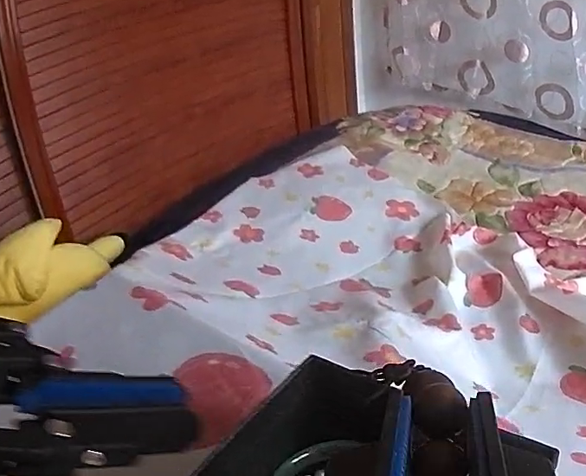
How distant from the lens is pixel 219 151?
1.175 metres

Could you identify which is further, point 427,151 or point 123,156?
point 427,151

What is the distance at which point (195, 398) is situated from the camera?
0.323 m

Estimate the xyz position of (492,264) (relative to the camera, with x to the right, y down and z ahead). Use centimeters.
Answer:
(31.6, 4.1, 80.4)

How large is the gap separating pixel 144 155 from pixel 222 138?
209 millimetres

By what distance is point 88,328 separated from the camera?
15.99 inches

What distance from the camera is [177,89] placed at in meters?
1.046

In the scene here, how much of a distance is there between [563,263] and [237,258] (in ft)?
1.719

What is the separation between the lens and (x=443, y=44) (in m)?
1.978

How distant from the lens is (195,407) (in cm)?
31.7

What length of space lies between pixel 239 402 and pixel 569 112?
6.127ft

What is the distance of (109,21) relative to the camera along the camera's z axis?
87.8 centimetres

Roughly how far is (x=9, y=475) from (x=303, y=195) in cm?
91.5

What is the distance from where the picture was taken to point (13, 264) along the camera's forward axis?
602 millimetres

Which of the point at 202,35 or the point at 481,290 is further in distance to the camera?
the point at 202,35

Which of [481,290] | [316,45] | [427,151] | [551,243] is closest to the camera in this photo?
[481,290]

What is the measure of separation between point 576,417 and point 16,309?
2.258 feet

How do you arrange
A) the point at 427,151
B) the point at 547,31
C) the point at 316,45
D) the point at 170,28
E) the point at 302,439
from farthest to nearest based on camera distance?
the point at 547,31, the point at 316,45, the point at 427,151, the point at 170,28, the point at 302,439

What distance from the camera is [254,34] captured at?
1.156 m

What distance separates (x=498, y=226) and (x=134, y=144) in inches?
27.93

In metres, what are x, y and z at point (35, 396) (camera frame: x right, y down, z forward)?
(-0.085, 0.047, 0.151)

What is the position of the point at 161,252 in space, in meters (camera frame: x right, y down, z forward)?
(-0.182, 0.017, 0.719)

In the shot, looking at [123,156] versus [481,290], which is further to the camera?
[123,156]
